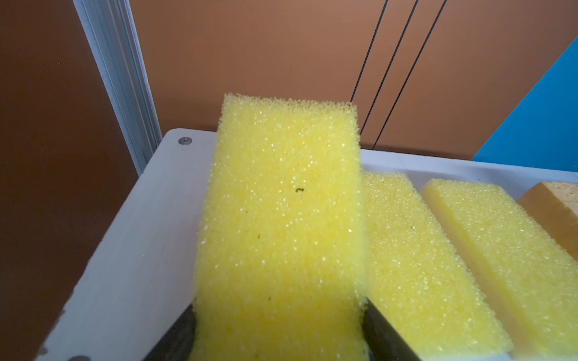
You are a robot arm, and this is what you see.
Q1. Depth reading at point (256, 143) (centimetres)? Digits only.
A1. 10.1

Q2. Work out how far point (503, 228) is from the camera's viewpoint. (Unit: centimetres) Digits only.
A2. 16.5

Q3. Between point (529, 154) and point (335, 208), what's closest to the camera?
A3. point (335, 208)

